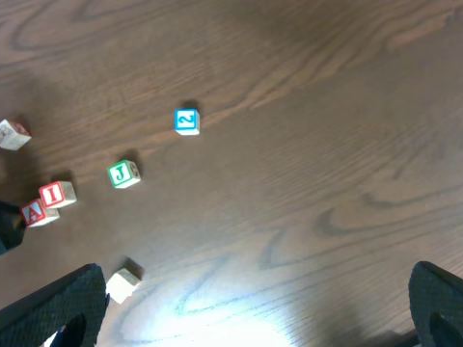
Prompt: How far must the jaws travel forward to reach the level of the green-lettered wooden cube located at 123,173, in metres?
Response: 0.316 metres in the pointing direction.

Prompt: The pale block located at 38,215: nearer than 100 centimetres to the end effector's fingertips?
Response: yes

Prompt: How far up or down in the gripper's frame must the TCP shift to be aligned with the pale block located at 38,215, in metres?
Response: The gripper's vertical error to the pale block located at 38,215, expressed in its own frame, is 0.160 metres down.

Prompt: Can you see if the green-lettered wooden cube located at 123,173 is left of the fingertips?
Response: yes

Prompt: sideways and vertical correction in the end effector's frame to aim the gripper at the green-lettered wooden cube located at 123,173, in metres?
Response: Go 0.179 metres to the left and 0.108 metres down.

